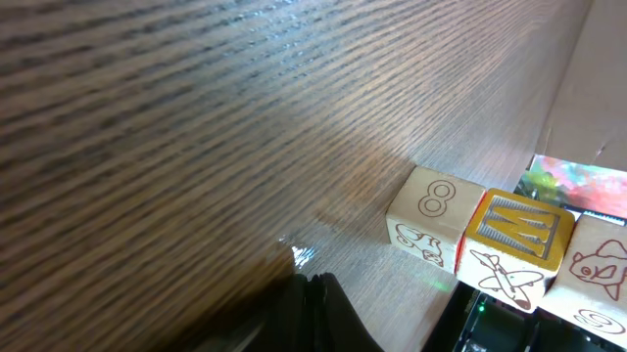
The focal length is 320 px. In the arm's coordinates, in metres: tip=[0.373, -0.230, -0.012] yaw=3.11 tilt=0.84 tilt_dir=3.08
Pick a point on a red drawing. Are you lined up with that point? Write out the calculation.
Red drawing: pixel (600, 268)
Spot straight below the gripper: (299, 280)
Gap right in the image ~ 0.060 m
Gap up in the image ~ 0.007 m
Image right, in the arm's axes = (cos(yaw), sin(yaw)) = (cos(3.11), sin(3.11)) = (-1.000, 0.032)
Image up, in the arm's axes = (-sin(yaw), cos(yaw)) = (-0.032, -1.000)
Move = gap right * image right + gap up * image up = 0.060 * (-1.000, 0.032) + 0.007 * (-0.032, -1.000) = (-0.060, -0.005) m
Goal = tip + move = (0.373, -0.230) + (-0.060, -0.005) = (0.313, -0.235) m
Distance to move = sqrt((-0.060)**2 + (-0.005)**2) = 0.060 m
Lined up (within 0.02 m)? 0.060 >= 0.02, so no
